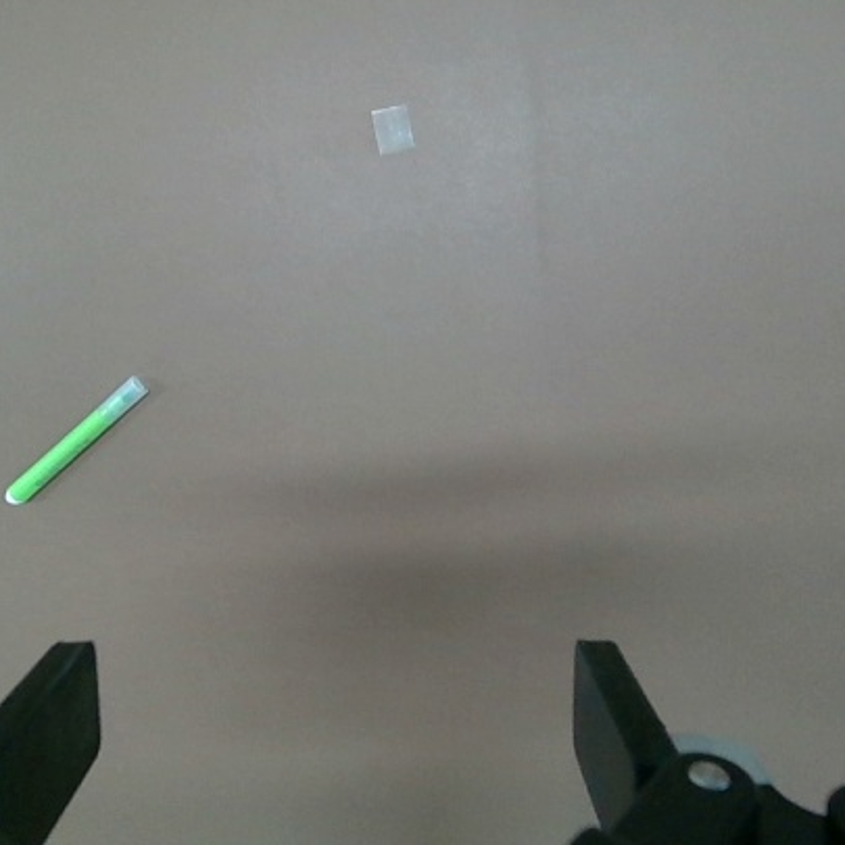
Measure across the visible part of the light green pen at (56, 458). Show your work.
Physical size ~ 13.7 cm
Edge pixels: (8, 503), (143, 381)
Apparent size = sqrt((143 - 8)**2 + (503 - 381)**2) = 182 px
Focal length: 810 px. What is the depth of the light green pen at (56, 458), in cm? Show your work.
Distance = focal length * physical size / apparent size = 810 * 13.7 / 182 = 61.0 cm
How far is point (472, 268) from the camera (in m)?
0.54
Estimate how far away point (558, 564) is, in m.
0.56
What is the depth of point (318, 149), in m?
0.55
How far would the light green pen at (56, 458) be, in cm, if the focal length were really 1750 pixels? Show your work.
Distance = focal length * physical size / apparent size = 1750 * 13.7 / 182 = 131.7 cm
